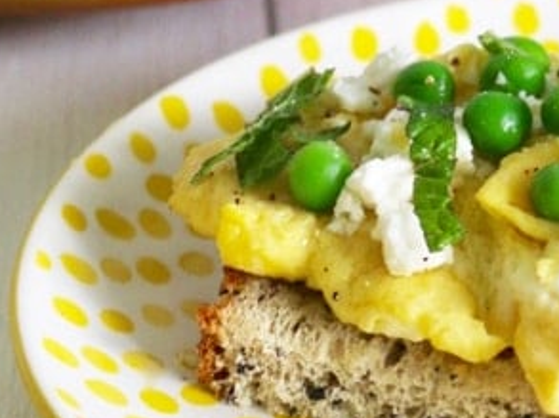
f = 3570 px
[request] The mint leaf at (269, 134) — real length, in metres? Digits only.
[reply] 0.025
[request] Tell me how far into the scene the mint leaf at (269, 134) sits, measured from the camera. I need it in metres. Digits only.
[reply] 0.503
[request] Looking at this photo, what's the depth of the green herb garnish at (434, 176), in metres? Digits only.
[reply] 0.488
